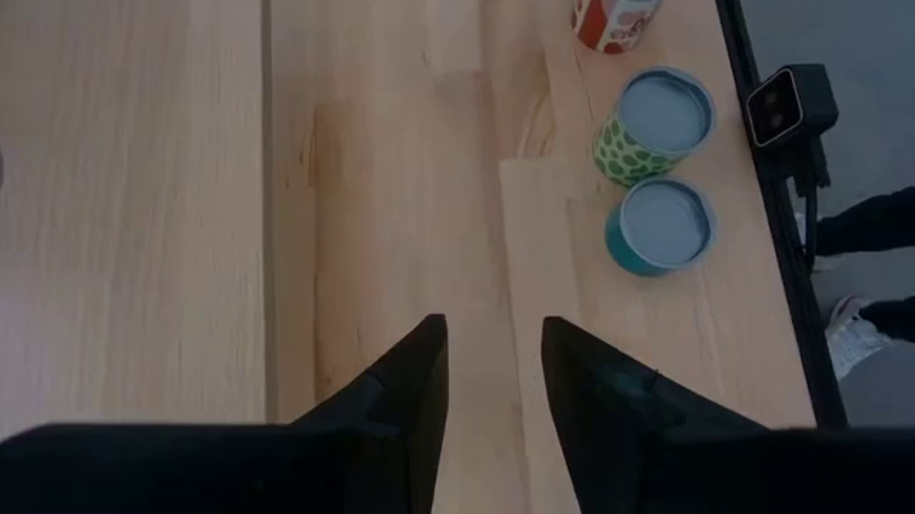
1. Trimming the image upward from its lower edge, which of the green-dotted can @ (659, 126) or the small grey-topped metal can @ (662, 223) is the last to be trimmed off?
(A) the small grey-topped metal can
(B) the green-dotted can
B
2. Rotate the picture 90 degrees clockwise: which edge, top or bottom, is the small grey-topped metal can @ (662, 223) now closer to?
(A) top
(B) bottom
B
